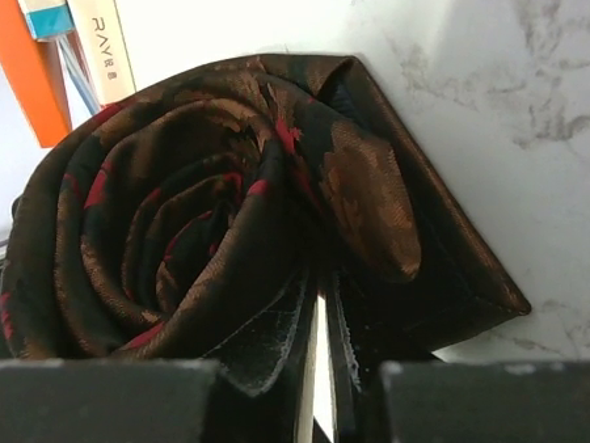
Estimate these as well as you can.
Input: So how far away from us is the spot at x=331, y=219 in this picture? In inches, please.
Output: ~4.6 in
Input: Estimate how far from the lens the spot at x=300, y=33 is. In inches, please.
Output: ~4.7 in
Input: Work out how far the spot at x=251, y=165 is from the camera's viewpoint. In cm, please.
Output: ~14.6 cm
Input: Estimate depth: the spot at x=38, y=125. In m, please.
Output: ~0.314 m
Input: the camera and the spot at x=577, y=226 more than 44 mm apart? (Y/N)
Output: Y
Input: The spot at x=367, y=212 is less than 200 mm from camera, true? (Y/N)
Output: Y
